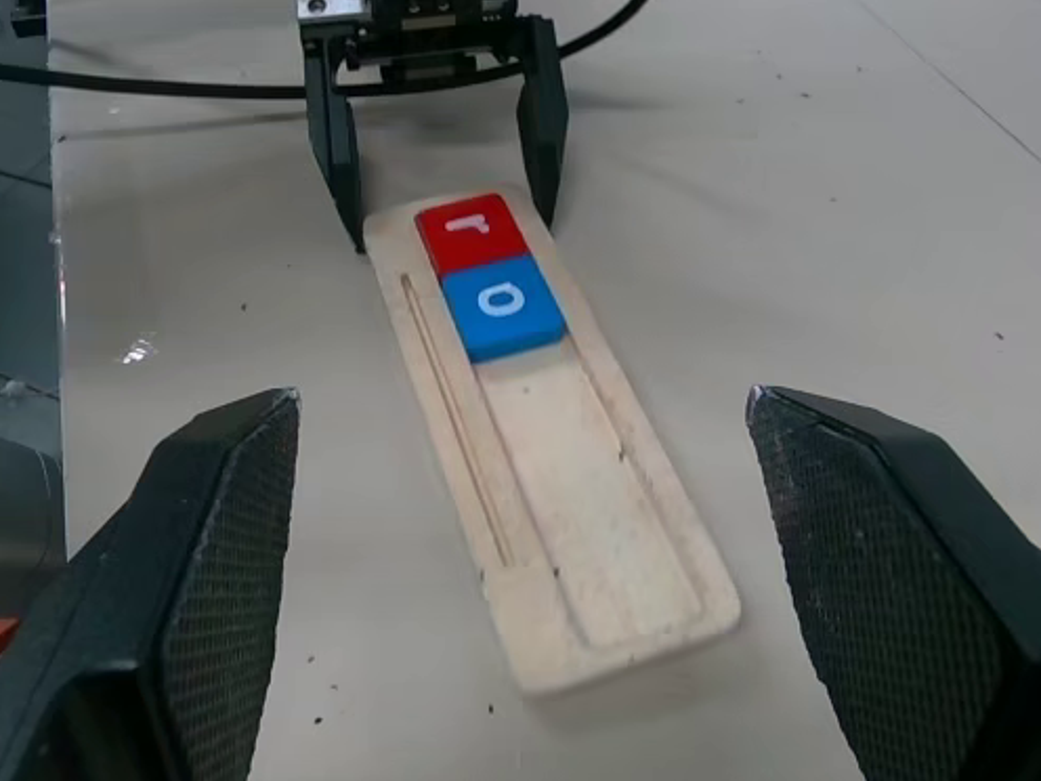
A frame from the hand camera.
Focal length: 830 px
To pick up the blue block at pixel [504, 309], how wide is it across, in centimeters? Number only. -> 3.2
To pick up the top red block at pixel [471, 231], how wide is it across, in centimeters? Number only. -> 3.2
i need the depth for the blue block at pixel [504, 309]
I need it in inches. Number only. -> 10.2
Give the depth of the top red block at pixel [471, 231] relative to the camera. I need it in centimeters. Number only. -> 28.0
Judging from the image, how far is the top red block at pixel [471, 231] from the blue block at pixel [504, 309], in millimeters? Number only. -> 35
